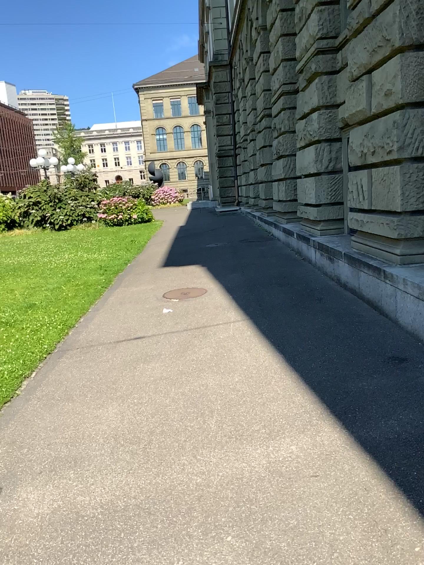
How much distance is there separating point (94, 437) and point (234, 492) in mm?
1131

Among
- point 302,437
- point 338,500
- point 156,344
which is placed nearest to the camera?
point 338,500

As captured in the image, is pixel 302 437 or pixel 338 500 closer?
pixel 338 500

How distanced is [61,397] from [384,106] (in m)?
4.09

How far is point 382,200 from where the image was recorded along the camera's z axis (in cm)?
491

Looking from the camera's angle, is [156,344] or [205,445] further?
[156,344]

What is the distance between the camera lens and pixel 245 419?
3.16 meters

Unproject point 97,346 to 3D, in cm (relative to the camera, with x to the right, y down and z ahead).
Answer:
(-120, 74, 494)

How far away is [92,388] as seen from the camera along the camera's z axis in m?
3.89

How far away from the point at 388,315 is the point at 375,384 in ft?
5.01

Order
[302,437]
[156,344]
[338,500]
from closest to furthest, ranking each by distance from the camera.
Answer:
[338,500], [302,437], [156,344]

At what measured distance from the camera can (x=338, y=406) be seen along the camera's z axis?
316cm

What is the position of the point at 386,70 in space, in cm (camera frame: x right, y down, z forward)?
(176, -206, 471)

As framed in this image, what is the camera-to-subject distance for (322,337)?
4.47m

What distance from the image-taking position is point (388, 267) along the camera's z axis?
4.88 metres

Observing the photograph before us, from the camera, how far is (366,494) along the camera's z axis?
227 centimetres

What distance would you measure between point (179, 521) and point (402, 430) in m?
1.41

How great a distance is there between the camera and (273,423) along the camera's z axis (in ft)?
10.0

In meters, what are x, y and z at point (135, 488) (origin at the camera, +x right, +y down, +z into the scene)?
(-0.41, 1.14, 2.54)

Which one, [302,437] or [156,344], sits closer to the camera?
[302,437]

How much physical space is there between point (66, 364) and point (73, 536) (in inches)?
95.0

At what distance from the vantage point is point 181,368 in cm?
415

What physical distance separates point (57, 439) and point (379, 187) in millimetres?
3891
